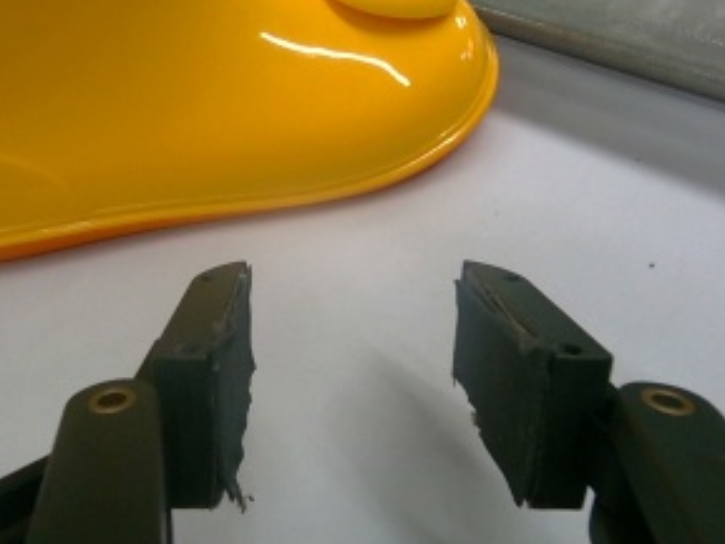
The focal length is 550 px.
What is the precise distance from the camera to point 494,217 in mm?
162

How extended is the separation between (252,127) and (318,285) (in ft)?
0.15

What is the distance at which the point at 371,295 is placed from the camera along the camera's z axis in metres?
0.15

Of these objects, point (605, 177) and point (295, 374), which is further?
point (605, 177)

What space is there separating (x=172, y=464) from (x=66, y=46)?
111 mm

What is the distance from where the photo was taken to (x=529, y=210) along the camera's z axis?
0.16 m

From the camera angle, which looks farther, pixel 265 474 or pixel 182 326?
pixel 265 474

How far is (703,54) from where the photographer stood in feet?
0.64

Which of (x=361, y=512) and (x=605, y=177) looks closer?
(x=361, y=512)

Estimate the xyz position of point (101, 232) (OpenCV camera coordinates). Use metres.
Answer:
(-0.078, -0.012, 0.156)

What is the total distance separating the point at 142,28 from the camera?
0.440 ft

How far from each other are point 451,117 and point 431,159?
1.3 centimetres

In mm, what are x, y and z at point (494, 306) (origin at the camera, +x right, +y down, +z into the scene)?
(20, 5, 86)

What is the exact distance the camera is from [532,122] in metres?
0.19

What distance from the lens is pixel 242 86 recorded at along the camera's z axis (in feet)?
0.48

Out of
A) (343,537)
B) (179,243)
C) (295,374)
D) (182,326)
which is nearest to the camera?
(182,326)

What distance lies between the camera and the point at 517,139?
0.18 meters

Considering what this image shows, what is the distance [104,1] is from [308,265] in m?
0.09

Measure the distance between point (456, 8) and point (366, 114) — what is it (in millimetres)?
42

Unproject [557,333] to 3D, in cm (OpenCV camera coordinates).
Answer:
(2.6, 0.8, 7.7)

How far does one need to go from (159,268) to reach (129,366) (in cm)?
3.2

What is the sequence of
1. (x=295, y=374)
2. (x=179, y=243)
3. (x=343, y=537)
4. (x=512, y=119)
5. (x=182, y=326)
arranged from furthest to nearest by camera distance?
(x=512, y=119), (x=179, y=243), (x=295, y=374), (x=343, y=537), (x=182, y=326)

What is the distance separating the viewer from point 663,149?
0.574ft
